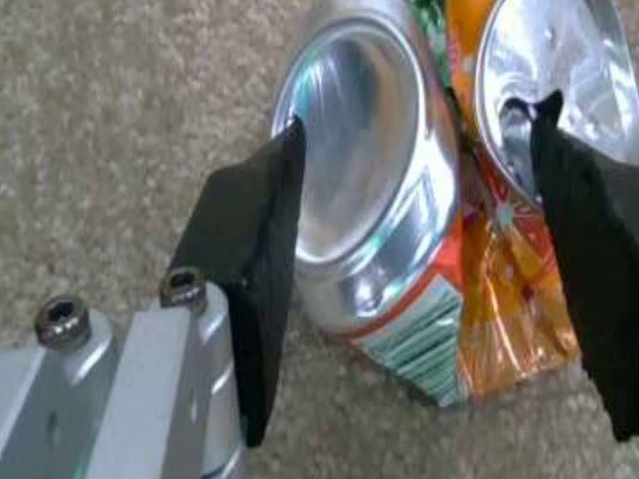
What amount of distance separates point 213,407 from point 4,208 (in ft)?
0.403

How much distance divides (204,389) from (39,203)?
0.388 feet

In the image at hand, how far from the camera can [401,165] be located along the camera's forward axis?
0.428 ft

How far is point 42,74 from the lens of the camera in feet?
0.613

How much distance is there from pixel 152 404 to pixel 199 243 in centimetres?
2.9

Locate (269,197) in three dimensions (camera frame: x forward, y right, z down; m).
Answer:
(0.103, -0.009, -0.006)

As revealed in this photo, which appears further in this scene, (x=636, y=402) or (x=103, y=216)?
(x=103, y=216)

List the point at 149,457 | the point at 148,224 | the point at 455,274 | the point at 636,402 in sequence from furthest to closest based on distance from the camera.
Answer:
the point at 148,224
the point at 455,274
the point at 636,402
the point at 149,457

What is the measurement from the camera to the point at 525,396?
0.486 feet

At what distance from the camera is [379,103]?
0.437ft

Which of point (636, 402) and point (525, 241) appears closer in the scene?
point (636, 402)

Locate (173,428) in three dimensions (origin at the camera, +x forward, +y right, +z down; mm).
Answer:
(69, -16, 16)

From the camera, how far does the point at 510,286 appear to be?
0.461ft

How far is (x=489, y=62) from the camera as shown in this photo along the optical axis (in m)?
0.131

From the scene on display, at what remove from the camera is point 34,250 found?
0.570ft

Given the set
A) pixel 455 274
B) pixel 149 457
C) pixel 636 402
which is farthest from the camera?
pixel 455 274

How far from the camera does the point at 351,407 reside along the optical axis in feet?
0.505

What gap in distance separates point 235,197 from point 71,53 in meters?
0.112

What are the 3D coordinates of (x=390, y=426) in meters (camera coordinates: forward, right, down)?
(0.152, 0.019, 0.036)

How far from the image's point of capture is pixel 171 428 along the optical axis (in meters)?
0.068

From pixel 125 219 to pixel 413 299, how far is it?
0.089 m

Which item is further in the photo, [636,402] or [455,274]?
[455,274]
